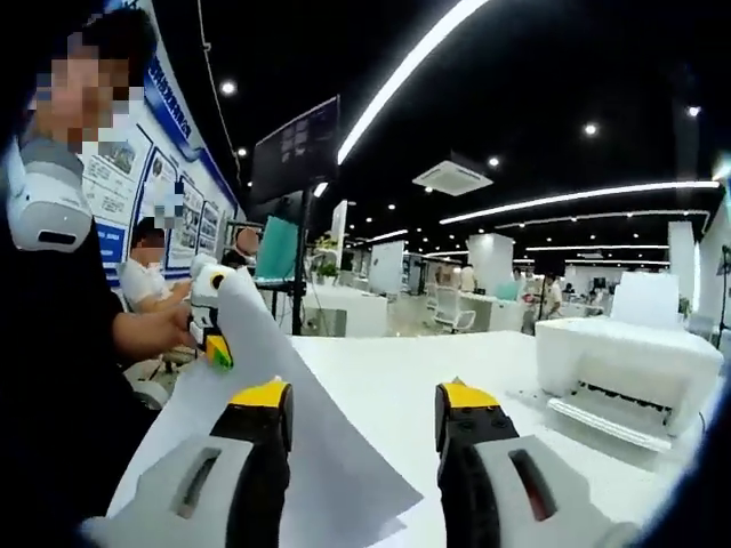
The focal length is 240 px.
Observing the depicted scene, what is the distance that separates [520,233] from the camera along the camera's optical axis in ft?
16.63

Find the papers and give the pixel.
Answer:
(296, 444)

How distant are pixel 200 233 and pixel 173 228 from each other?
3.481 ft

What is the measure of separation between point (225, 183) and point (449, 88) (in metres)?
4.06

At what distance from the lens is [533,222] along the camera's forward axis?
14.489 ft

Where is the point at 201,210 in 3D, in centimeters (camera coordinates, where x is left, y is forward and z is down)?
(240.2, 287.9, -99.6)

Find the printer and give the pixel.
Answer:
(627, 365)

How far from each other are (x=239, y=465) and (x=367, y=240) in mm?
5228

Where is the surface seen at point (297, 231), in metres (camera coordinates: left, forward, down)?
(0.295, 1.029, -0.207)

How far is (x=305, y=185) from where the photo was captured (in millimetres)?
839

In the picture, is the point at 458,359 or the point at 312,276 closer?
the point at 458,359

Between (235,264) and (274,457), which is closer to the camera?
(274,457)

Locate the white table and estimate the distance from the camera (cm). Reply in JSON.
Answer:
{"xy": [388, 376], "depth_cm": 46.2}

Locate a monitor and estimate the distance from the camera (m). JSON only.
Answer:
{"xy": [295, 150], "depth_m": 0.857}

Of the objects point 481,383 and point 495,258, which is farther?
point 495,258

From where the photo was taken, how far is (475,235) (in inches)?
205.01

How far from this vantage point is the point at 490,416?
6.8cm

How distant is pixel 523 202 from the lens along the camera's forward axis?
3536 mm

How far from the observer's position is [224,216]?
4.21 m

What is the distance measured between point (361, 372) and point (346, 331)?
5.585ft

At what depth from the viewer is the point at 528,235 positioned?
4966 mm
